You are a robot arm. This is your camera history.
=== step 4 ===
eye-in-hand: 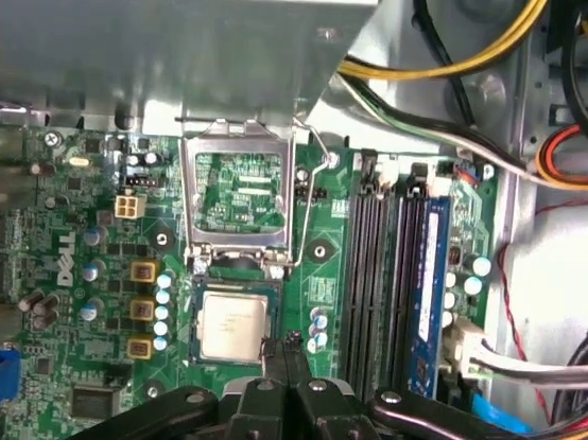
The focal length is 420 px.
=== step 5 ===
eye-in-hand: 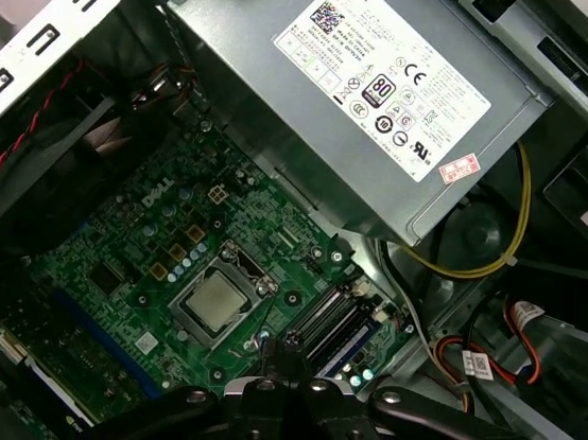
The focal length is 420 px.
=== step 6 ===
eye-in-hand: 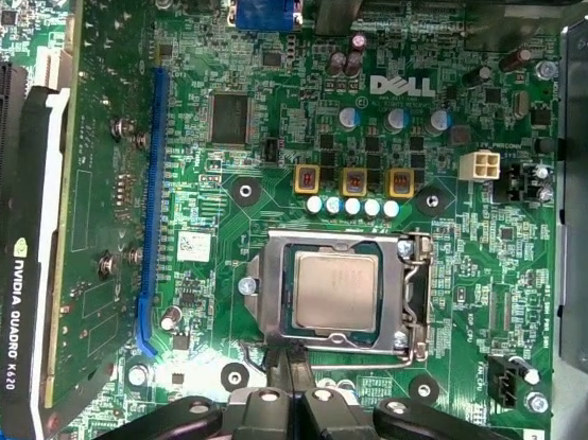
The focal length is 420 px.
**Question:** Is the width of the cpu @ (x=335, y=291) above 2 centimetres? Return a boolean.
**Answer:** True

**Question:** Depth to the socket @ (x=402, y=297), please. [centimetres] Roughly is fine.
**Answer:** 16 centimetres.

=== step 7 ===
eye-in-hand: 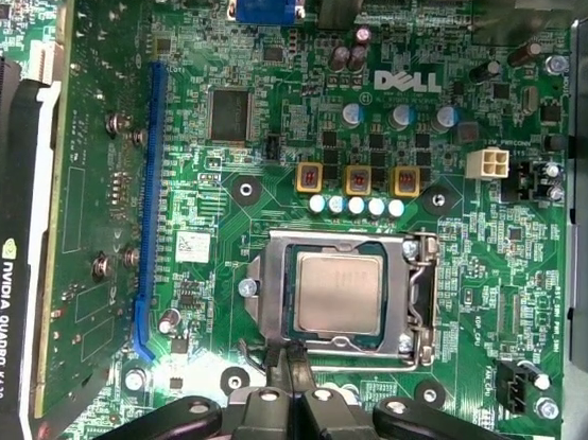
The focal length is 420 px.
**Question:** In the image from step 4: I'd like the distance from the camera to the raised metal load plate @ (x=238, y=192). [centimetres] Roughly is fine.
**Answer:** 20 centimetres.

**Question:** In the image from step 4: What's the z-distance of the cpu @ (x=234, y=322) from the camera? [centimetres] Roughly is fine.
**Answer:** 20 centimetres.

